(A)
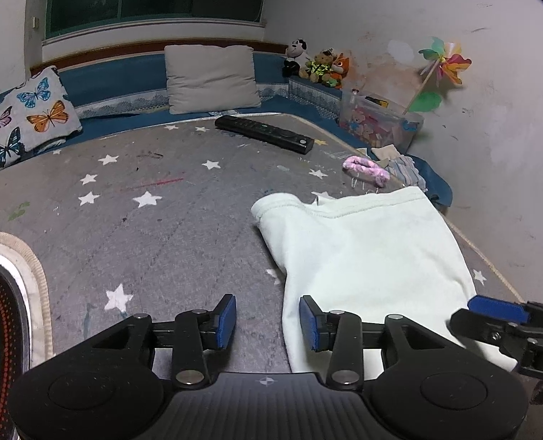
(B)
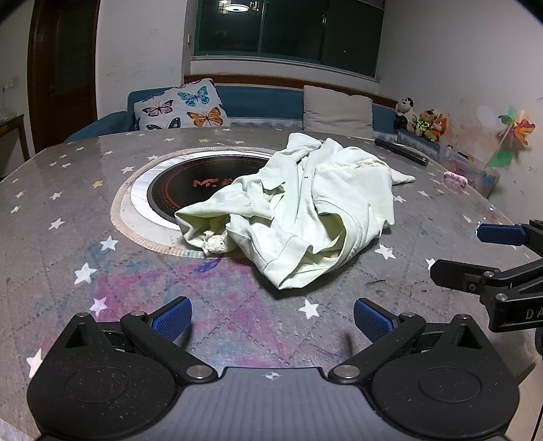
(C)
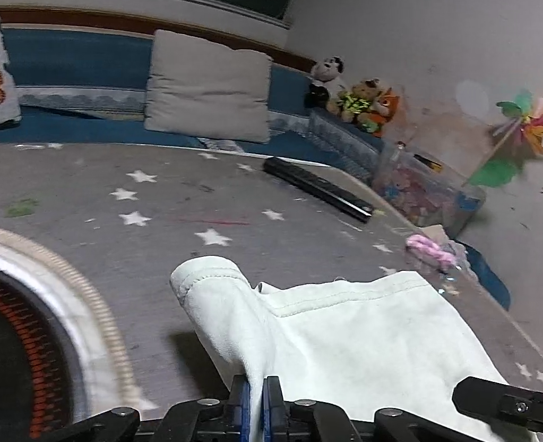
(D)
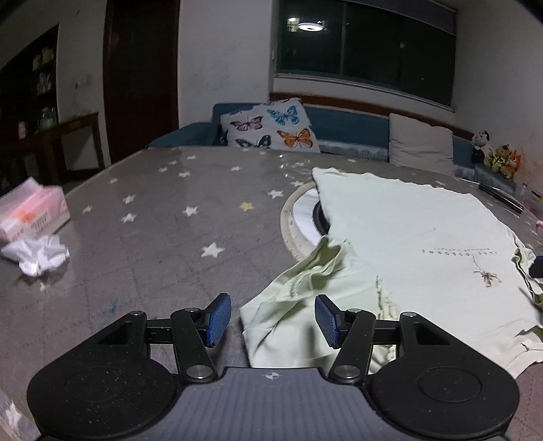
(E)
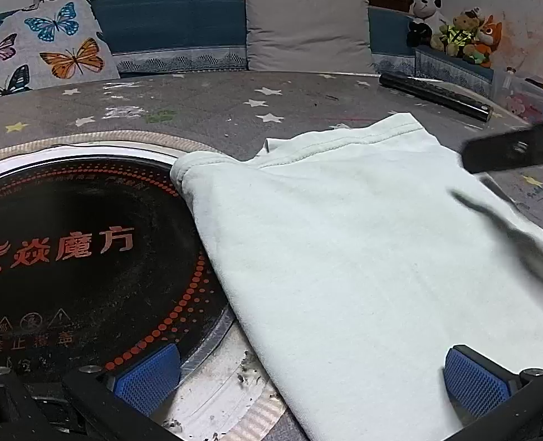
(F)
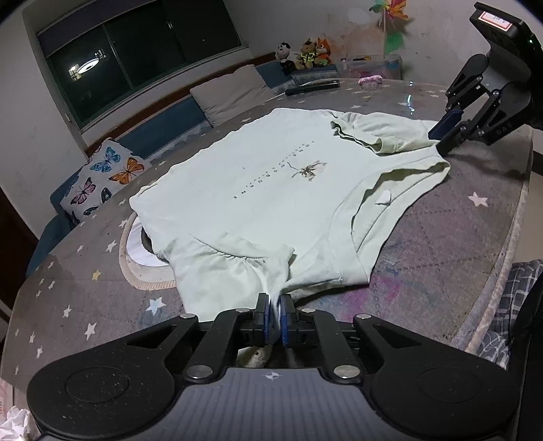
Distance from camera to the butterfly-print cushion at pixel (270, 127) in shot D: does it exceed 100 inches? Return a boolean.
False

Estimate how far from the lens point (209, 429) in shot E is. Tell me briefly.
About 5.0 inches.

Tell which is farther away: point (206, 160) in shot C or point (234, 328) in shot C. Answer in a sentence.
The farther one is point (206, 160) in shot C.

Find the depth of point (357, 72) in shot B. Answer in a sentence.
That's 94.7 inches.

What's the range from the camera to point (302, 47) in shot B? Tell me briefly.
Looks like 85.9 inches.

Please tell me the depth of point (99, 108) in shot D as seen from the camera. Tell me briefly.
Close to 74.6 inches.

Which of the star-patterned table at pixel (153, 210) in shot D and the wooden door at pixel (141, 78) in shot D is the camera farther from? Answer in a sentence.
That would be the wooden door.

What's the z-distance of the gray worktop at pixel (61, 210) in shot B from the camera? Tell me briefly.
9.8 inches, roughly.

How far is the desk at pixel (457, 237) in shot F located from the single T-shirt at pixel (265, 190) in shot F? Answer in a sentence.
It comes to 8.6 inches.

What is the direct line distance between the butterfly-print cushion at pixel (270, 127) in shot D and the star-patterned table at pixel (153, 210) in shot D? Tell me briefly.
About 56.6 inches apart.

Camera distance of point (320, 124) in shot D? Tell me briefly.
Estimated at 69.3 inches.

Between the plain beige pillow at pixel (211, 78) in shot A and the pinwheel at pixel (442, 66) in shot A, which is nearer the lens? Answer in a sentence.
The pinwheel is in front.

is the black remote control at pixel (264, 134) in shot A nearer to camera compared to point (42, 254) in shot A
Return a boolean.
False

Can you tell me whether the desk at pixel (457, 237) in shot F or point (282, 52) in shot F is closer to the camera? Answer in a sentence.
The desk at pixel (457, 237) in shot F is closest.

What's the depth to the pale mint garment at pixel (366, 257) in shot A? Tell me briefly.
Roughly 7.9 inches from the viewpoint.

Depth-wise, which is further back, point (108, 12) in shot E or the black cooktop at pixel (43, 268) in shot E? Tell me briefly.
Point (108, 12) in shot E, by depth.

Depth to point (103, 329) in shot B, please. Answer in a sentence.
The depth is 3.1 inches.

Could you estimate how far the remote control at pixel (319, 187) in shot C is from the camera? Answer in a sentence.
I'd say 20.7 inches.

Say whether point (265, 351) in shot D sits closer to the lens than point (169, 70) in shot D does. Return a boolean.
True

